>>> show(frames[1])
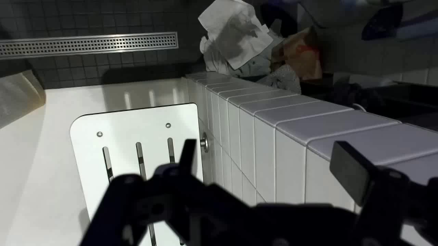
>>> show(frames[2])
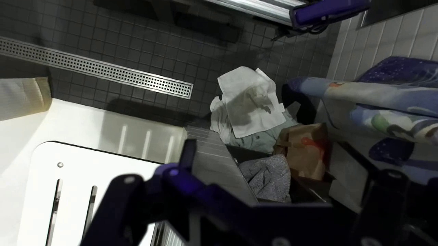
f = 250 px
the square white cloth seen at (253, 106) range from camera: 1129 mm
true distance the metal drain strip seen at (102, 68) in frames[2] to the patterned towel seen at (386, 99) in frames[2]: 1019 mm
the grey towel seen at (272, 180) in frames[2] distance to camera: 759 mm
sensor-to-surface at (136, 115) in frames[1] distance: 692 mm
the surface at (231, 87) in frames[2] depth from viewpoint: 1147 mm
